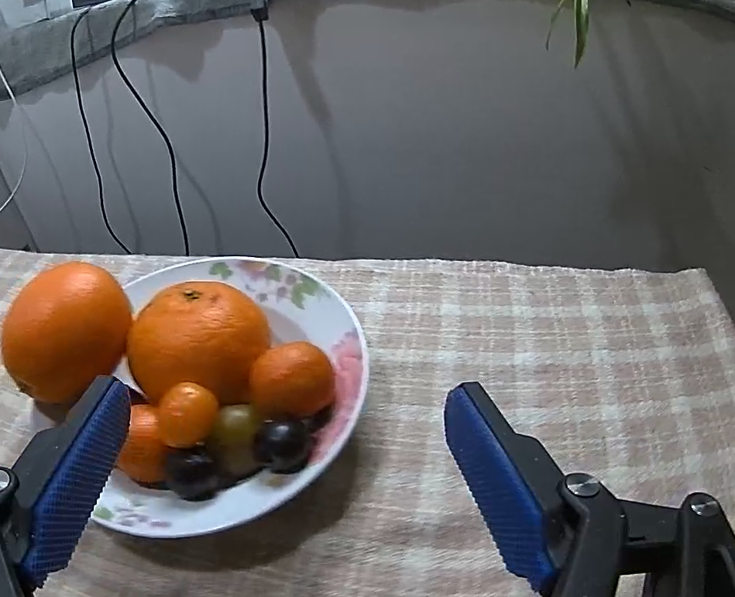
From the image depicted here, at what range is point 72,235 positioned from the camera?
1.937 ft

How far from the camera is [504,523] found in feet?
0.282

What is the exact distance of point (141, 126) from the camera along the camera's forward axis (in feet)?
1.535

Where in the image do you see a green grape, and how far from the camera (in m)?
[236, 425], 0.196 m

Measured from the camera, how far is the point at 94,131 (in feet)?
1.556

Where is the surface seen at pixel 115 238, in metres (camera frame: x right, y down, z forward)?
(-0.324, -0.075, 0.553)

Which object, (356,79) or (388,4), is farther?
(356,79)

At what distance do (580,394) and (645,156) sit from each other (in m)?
0.320

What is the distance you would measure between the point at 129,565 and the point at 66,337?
111 millimetres

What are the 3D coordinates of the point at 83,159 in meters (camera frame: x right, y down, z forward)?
(-0.352, -0.172, 0.502)

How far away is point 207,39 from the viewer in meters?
0.396

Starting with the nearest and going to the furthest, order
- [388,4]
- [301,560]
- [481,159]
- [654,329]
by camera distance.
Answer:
[301,560]
[654,329]
[388,4]
[481,159]

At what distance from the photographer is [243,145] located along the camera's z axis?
475 millimetres

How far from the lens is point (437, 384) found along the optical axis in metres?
0.254

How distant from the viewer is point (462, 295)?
305mm

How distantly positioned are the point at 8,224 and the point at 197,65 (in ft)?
1.361

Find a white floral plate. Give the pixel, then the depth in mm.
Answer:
(342, 327), 245 mm

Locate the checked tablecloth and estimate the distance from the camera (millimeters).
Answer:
[513,357], 265 millimeters

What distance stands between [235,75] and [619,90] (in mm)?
381

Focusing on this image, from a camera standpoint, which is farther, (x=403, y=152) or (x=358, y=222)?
(x=358, y=222)
